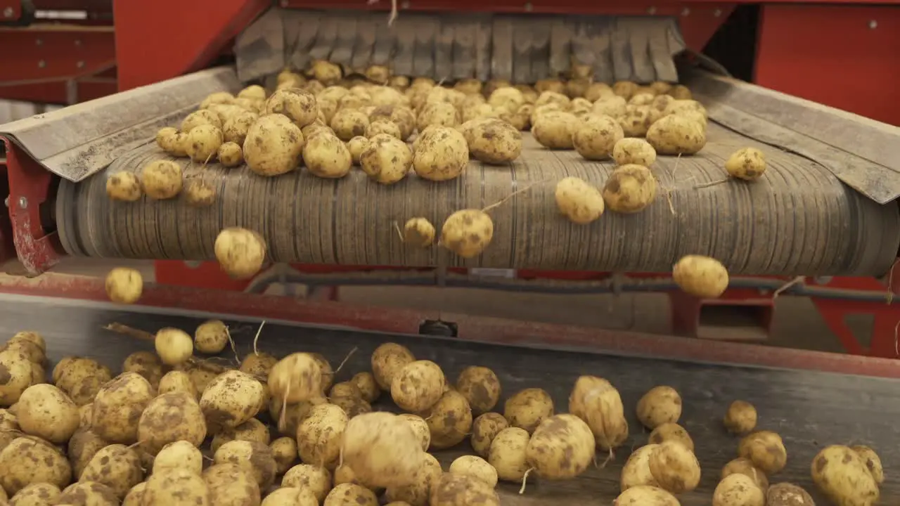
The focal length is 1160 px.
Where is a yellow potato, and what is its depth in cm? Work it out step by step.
Position in the image: (701, 276)
Endpoints: (672, 268), (726, 285)
Size in pixels = sqrt((726 - 672)**2 + (285 - 268)**2) = 57 px
True size ~ 6.3 cm
Distance = focal length * true size / size in pixels = 1160 * 6.3 / 57 = 128.2 cm
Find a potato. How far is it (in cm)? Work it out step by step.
Position in the image: (121, 407)
Endpoints: (106, 439), (137, 374)
Size in pixels = sqrt((137 - 106)**2 + (439 - 374)**2) = 72 px
True size ~ 7.7 cm
Distance = focal length * true size / size in pixels = 1160 * 7.7 / 72 = 124.1 cm
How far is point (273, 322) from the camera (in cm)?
148.0
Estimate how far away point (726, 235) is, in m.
1.310
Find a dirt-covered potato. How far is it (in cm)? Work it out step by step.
Position in the image: (561, 448)
Endpoints: (531, 466), (590, 429)
Size in pixels = sqrt((590 - 531)**2 + (466 - 429)**2) = 70 px
True size ~ 7.2 cm
Distance = focal length * true size / size in pixels = 1160 * 7.2 / 70 = 119.3 cm
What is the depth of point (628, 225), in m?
1.309
